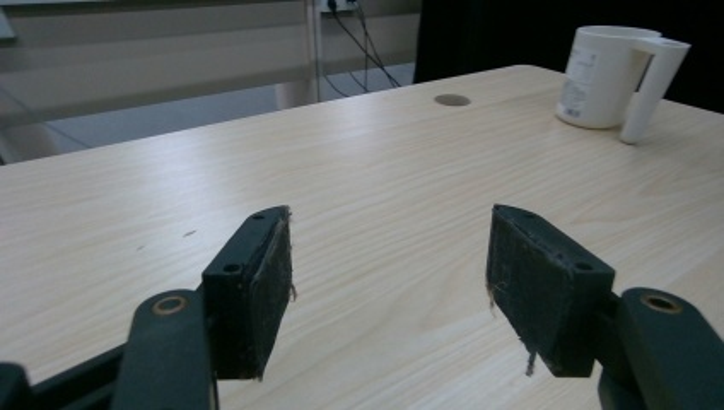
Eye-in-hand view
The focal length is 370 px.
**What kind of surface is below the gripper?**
It is a tabletop with a light wood-grain finish.

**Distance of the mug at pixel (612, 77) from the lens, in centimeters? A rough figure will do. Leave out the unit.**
38

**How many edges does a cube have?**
A cube has 12 edges.

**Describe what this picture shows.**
Two dark gripper fingers are held open over a light wooden table, with a white container with a handle towards the back right and some cables hanging in the background.

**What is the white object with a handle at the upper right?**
It looks like a white plastic mug or measuring cup.

